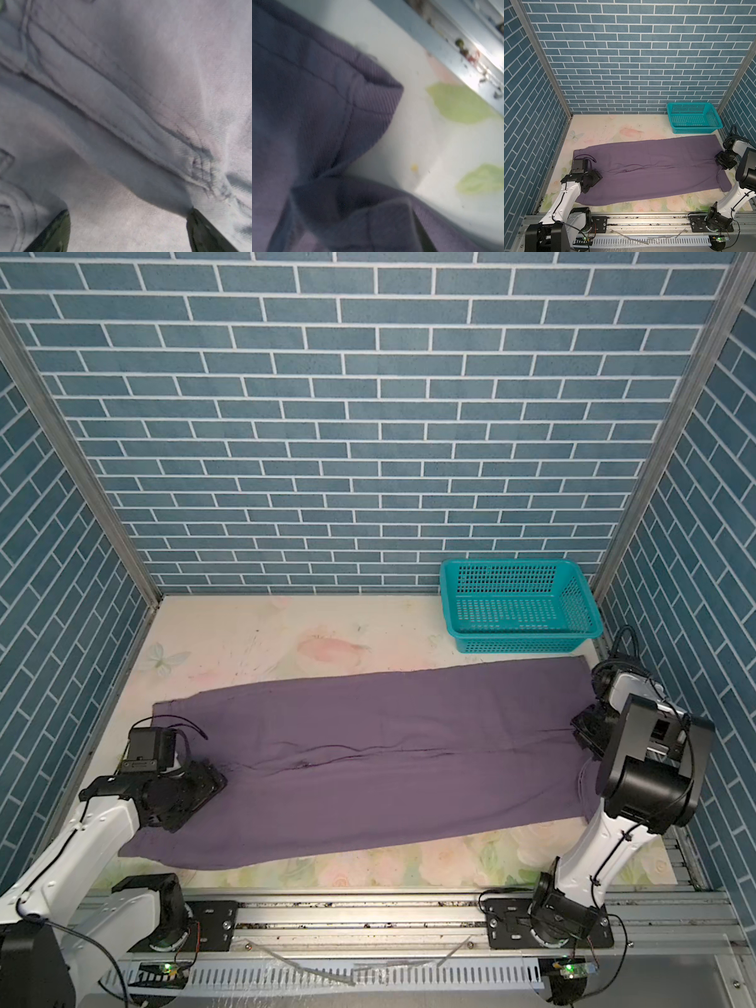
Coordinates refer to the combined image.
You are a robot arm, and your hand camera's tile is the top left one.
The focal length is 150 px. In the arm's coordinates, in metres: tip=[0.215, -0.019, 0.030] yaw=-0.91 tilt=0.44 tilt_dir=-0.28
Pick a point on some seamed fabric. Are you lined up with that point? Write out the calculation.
Seamed fabric: at (175, 72)
Where the gripper would land: (122, 205)
Error right in the image ~ 0.034 m
Error up in the image ~ 0.079 m
Image right, in the arm's axes = (cos(yaw), sin(yaw)) = (cos(-0.91), sin(-0.91)) = (0.614, -0.790)
Image up, in the arm's axes = (-sin(yaw), cos(yaw)) = (0.790, 0.614)
Move = error right * image right + error up * image up = 0.034 * (0.614, -0.790) + 0.079 * (0.790, 0.614) = (0.083, 0.022) m
Goal = tip + move = (0.215, -0.019) + (0.083, 0.022) = (0.298, 0.003) m
Distance to move = sqrt(0.083**2 + 0.022**2) = 0.086 m
Lined up (within 0.02 m)? 0.086 >= 0.02, so no
